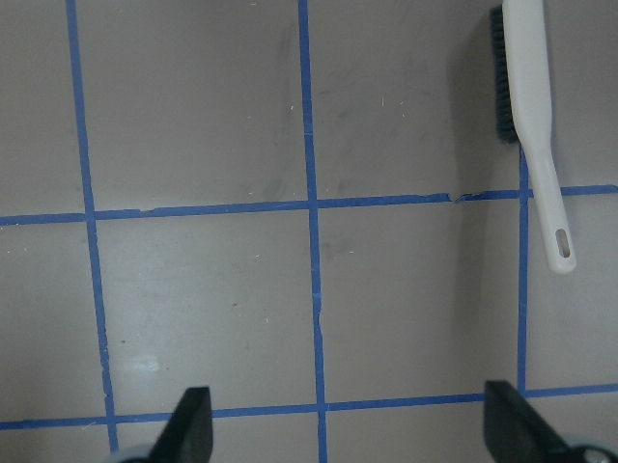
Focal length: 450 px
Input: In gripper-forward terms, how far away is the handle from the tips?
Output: 28.0 cm from the fingertips.
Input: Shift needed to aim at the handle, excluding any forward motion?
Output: The move is 21.3 cm right and 6.3 cm up.
